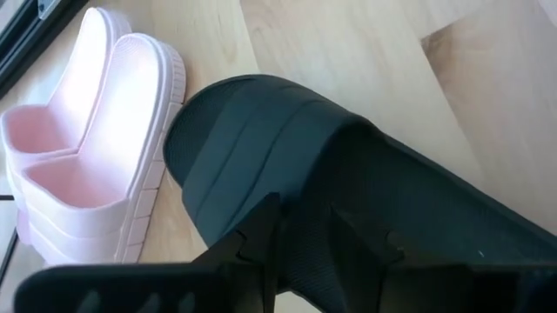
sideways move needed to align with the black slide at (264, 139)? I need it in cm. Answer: left: 1.8
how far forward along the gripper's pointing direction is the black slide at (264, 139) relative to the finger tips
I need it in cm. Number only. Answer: 2.6
